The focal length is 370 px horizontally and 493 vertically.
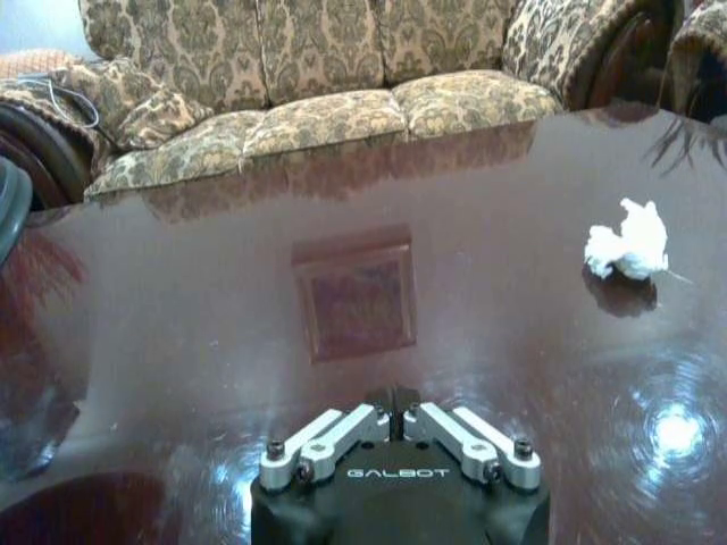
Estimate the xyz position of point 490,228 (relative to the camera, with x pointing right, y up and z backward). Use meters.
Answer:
(0.182, 0.057, -0.542)

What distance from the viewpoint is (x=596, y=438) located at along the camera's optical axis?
0.29 m

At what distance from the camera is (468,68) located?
66.12 inches

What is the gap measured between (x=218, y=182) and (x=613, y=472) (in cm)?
83.1

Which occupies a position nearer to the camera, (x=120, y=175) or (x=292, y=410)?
(x=292, y=410)

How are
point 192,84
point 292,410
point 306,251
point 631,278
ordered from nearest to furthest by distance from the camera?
point 292,410, point 631,278, point 306,251, point 192,84

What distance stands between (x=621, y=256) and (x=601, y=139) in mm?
427

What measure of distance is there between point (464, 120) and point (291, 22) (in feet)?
3.01

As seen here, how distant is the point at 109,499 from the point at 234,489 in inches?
4.36

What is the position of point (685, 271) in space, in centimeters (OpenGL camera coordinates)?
(36.3, 0.7, -41.5)

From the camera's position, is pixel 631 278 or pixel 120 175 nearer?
pixel 631 278

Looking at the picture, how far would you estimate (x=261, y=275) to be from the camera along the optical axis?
53.5 centimetres

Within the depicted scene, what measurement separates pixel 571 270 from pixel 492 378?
0.18m

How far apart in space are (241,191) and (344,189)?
0.765 feet

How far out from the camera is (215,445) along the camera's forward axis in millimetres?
334

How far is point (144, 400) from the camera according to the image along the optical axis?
1.272ft

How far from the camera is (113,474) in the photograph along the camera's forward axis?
1.072 ft

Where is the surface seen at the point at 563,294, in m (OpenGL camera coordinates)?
(0.224, -0.012, -0.416)

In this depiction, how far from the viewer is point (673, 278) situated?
409mm

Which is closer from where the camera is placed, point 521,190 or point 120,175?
point 521,190

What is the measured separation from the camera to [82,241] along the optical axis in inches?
28.15

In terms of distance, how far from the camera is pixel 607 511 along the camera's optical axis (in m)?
0.25

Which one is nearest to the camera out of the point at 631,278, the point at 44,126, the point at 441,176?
the point at 631,278
